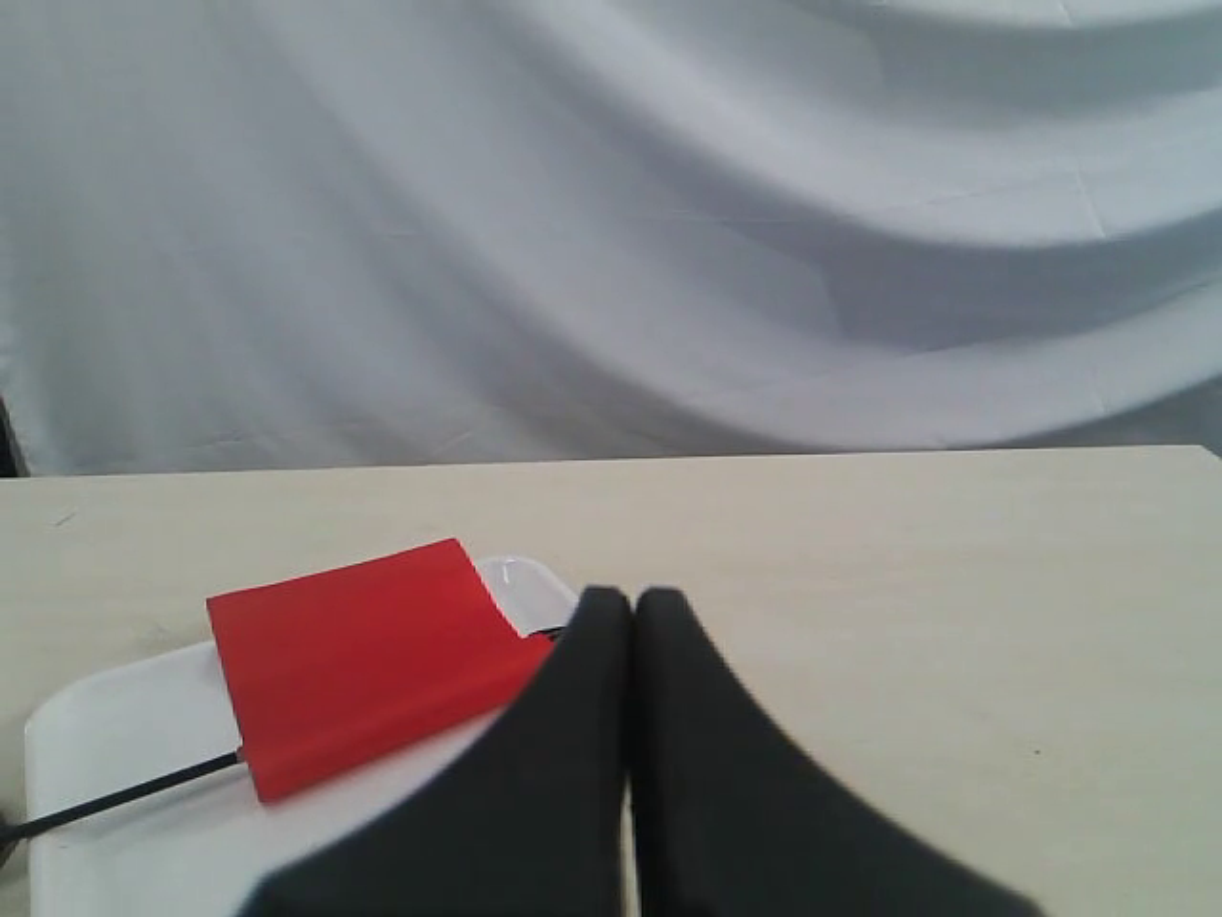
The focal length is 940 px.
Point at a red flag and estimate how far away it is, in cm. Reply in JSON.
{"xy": [350, 663], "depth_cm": 45.9}
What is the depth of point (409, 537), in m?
0.602
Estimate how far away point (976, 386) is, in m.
0.794
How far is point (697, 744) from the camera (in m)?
0.080
